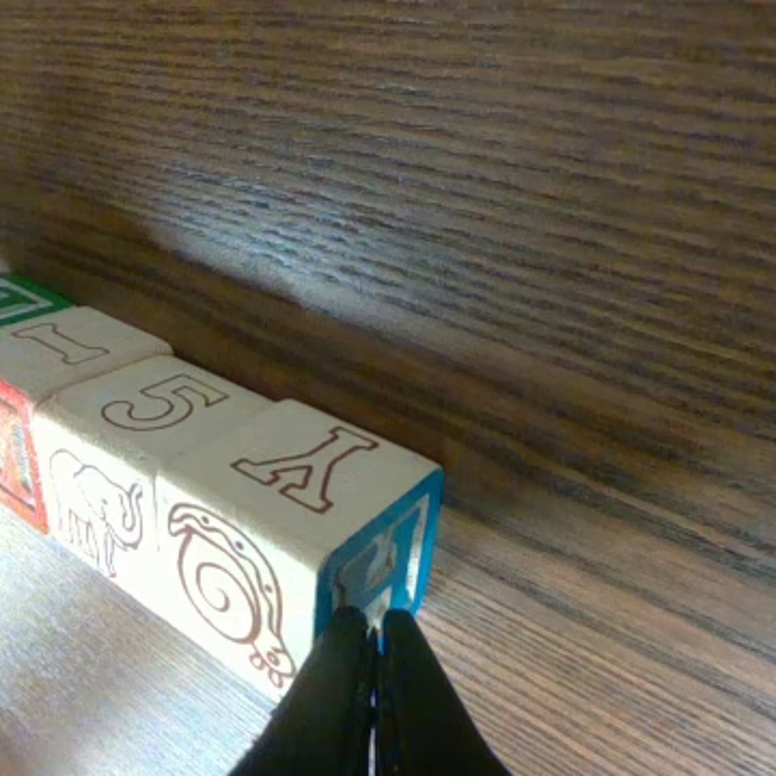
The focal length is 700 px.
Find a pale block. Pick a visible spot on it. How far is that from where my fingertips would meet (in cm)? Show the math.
Where the fingertips would meet: pixel (367, 642), depth ≈ 9.5 cm
Pale block: pixel (147, 410), depth ≈ 11.5 cm
Forward = object depth - fingertip depth = 11.5 - 9.5 = 2.0 cm
Right of the fingertips ≈ -3.6 cm
Down from the fingertips ≈ -3.1 cm
Total distance = √(forward² + right² + down²) = √(2.0² + (-3.6)² + (-3.1)²) = 5.2 cm
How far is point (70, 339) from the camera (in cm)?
13.5
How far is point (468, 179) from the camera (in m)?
0.090
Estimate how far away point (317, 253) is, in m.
0.109
